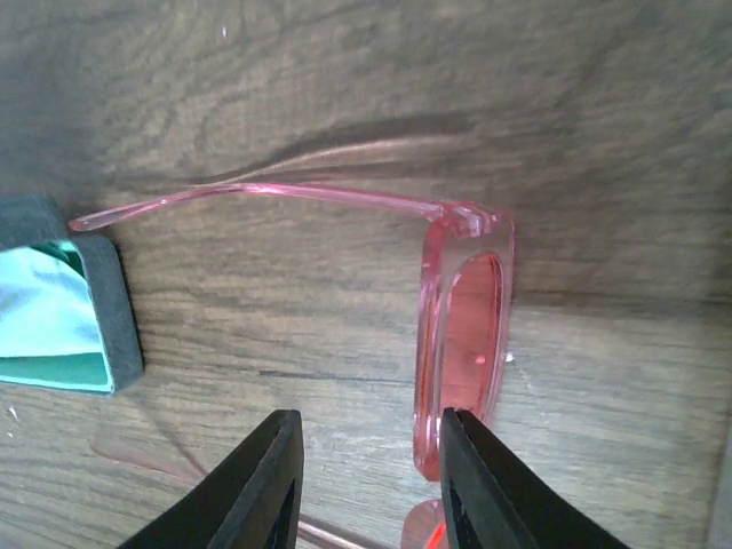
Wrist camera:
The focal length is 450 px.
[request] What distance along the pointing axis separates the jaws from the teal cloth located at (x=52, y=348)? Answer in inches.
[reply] 3.9 inches.
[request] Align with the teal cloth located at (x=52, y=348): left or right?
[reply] Left.
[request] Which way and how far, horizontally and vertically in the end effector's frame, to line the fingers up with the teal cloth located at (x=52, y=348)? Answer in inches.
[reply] Left by 5.8 inches, then down by 1.9 inches.
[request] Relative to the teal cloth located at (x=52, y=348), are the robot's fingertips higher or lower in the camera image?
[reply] Lower.
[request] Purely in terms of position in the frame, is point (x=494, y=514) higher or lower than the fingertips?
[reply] Lower.
